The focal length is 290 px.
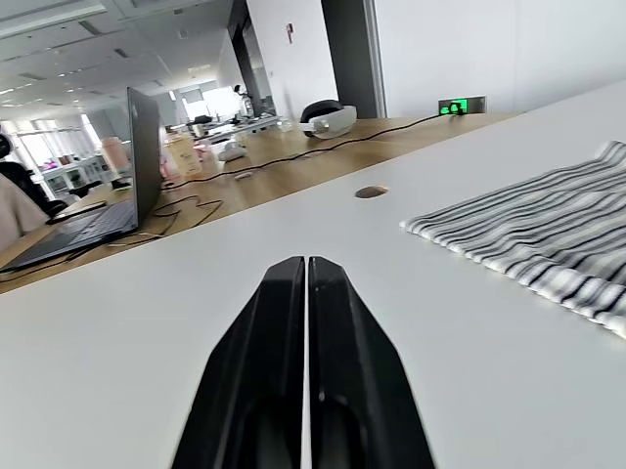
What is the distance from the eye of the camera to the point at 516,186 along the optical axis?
1.091ft

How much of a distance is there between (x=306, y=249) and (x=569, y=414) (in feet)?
0.771

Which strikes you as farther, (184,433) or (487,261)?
(487,261)

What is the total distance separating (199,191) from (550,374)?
2.309 ft

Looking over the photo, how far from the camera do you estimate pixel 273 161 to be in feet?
2.583

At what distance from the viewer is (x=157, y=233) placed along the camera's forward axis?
0.504 m

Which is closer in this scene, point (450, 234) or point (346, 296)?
point (346, 296)

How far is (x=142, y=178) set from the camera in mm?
559

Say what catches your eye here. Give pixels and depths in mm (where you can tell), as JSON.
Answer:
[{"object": "shirt", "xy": [548, 235], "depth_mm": 239}, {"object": "laptop", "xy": [101, 213]}, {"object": "wooden desk", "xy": [284, 174], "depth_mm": 663}]

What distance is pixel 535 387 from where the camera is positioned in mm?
140

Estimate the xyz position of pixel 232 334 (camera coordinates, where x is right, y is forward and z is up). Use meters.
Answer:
(-0.018, 0.063, -0.018)

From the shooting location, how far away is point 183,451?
0.046 m

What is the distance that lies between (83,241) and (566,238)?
683 mm

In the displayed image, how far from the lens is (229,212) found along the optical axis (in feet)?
1.685

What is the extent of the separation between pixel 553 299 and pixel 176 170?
931 millimetres

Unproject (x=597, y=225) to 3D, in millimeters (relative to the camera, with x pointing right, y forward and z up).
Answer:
(224, 237, 20)

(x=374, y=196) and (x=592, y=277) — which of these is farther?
(x=374, y=196)

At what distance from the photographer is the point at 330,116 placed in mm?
907
